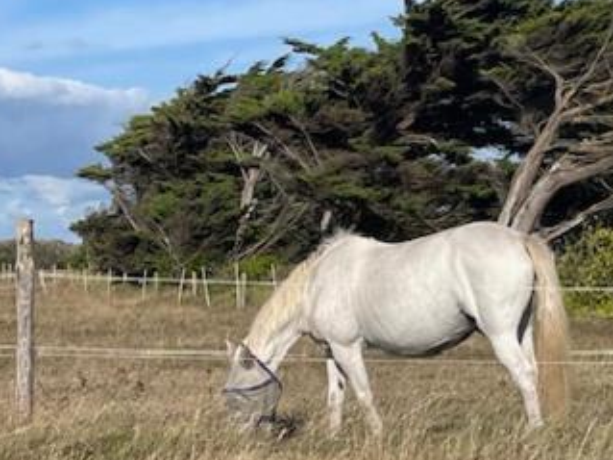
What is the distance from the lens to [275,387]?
26.3ft

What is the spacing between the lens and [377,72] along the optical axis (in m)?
23.6

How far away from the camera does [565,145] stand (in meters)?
23.6

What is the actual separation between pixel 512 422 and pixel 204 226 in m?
26.9

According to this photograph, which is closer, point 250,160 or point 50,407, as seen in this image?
point 50,407

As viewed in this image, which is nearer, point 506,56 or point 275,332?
point 275,332

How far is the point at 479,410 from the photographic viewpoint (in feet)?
29.6

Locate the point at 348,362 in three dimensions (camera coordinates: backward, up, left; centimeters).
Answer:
(-879, -94, -30)

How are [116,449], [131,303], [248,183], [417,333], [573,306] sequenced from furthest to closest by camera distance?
[248,183] > [131,303] > [573,306] > [417,333] > [116,449]

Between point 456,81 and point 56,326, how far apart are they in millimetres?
8681

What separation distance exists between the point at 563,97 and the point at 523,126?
49.7 inches

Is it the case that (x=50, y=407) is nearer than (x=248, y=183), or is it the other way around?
(x=50, y=407)

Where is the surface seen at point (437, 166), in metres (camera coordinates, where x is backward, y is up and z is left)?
(-24.26, 1.23, -2.54)

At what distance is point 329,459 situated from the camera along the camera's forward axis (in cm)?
585

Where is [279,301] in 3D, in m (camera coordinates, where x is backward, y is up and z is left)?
(-9.09, -0.52, 0.20)

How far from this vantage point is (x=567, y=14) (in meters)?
21.7

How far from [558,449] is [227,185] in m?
28.9

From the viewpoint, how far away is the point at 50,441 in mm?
6387

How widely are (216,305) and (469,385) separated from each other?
15.4 metres

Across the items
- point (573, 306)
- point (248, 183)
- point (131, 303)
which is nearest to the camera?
point (573, 306)

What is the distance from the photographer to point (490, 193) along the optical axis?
80.8 ft

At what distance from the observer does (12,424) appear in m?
7.33

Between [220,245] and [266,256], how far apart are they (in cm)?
132
